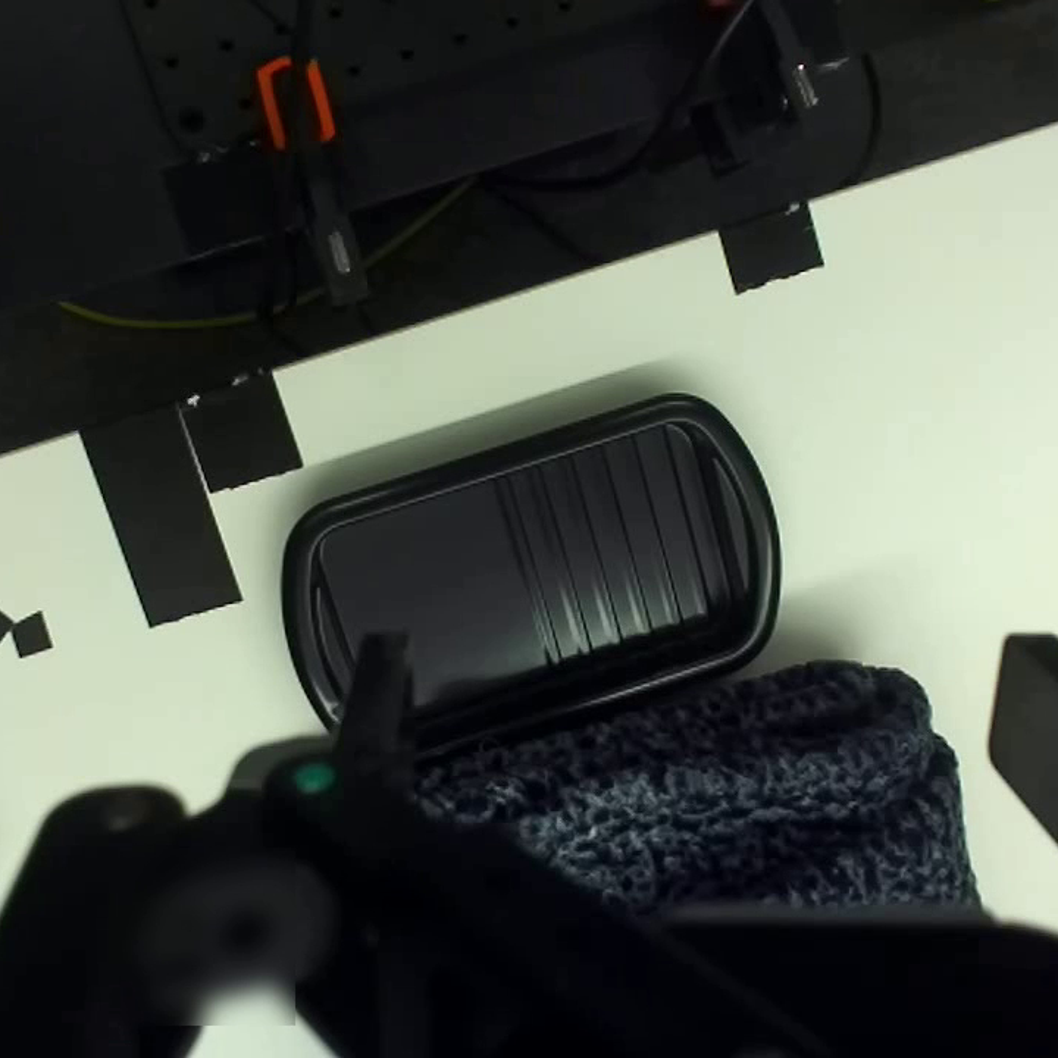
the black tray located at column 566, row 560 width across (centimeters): 15
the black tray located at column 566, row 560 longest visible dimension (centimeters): 26
